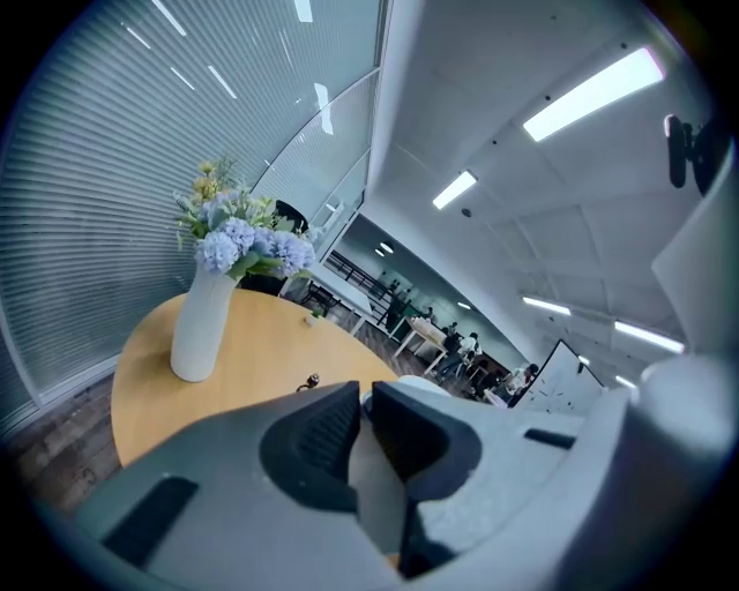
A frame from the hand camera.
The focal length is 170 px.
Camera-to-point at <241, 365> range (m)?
0.35m
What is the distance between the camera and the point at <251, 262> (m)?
0.17m
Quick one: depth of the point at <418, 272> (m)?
4.54m
